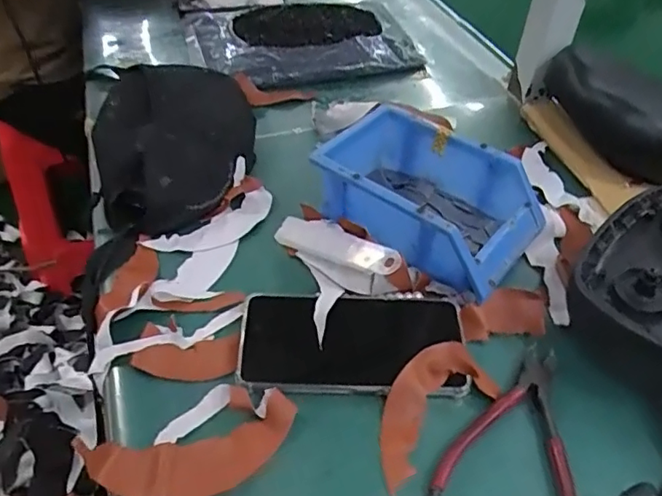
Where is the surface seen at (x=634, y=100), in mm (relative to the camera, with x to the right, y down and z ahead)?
(316, -154, 591)

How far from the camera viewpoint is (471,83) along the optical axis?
2.423ft

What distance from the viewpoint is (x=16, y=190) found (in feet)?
3.92

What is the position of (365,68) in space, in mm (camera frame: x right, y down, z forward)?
(46, -240, 752)

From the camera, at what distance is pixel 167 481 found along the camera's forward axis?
0.35 meters

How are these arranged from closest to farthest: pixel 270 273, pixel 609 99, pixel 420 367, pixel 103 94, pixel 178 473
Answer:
pixel 178 473 < pixel 420 367 < pixel 270 273 < pixel 609 99 < pixel 103 94

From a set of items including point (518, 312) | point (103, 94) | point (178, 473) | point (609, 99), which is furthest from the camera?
point (103, 94)

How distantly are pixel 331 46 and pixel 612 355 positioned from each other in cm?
51.0

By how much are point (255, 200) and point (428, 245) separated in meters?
0.18

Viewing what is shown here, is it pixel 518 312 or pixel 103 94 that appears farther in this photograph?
pixel 103 94

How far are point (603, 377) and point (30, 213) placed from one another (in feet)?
3.90

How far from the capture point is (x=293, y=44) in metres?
0.75

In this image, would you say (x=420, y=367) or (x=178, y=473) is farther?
(x=420, y=367)

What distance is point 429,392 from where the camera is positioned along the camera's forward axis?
0.40 m

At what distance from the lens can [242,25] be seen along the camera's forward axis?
82.7cm

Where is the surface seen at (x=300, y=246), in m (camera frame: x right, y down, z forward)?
(-0.027, -0.001, 0.498)

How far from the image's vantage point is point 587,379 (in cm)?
41.8

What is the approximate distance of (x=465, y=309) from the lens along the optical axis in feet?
1.48

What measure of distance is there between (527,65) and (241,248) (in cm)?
42.4

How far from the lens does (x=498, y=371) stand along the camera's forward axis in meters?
0.42

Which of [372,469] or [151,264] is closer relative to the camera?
[372,469]

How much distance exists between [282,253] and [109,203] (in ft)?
0.54

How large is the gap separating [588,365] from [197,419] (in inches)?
11.32
